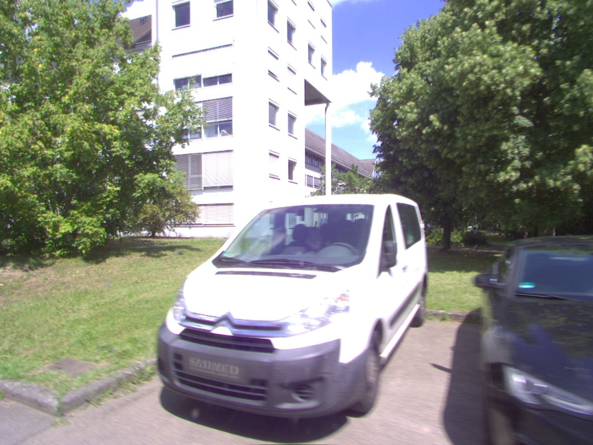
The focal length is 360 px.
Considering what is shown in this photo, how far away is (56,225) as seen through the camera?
9413mm

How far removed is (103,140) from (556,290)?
10.4 metres

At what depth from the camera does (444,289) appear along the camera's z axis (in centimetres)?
813

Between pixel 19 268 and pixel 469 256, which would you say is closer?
pixel 19 268

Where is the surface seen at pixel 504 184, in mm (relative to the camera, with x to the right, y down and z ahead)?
(5973, -1052, 10598)

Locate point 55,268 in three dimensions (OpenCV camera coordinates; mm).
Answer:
(-5518, 1006, 8213)

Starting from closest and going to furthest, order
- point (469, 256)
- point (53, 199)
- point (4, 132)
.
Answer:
1. point (4, 132)
2. point (53, 199)
3. point (469, 256)

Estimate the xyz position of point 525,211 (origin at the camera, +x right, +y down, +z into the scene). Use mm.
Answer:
(6273, -271, 10087)

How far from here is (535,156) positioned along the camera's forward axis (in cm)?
982

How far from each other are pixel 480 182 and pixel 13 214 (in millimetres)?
12241

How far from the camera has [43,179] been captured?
29.7 ft

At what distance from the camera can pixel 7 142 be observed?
271 inches

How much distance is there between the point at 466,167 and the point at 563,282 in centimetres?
940

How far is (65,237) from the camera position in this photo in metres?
9.18

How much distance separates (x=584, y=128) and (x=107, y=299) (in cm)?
1109

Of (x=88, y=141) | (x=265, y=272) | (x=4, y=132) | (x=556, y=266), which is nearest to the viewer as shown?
(x=265, y=272)

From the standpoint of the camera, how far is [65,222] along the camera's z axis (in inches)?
363

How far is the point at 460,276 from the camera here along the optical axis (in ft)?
34.7

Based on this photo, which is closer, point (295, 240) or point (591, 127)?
point (295, 240)

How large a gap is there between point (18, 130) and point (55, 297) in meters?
3.53

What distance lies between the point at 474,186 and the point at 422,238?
5.77m

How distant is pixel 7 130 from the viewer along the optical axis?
23.9 ft

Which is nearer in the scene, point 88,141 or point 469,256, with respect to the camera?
point 88,141
